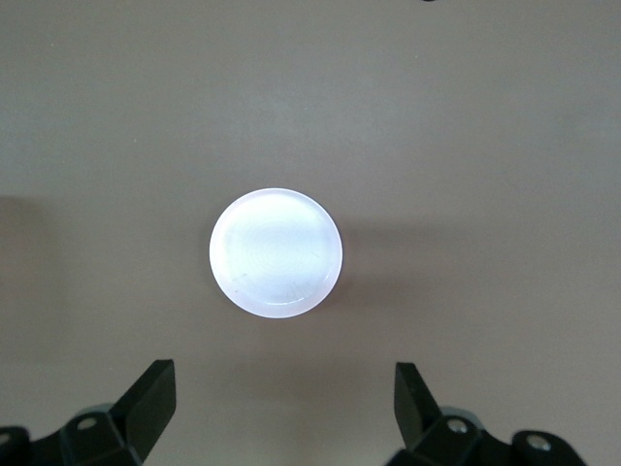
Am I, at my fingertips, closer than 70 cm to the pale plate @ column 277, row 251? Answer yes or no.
yes
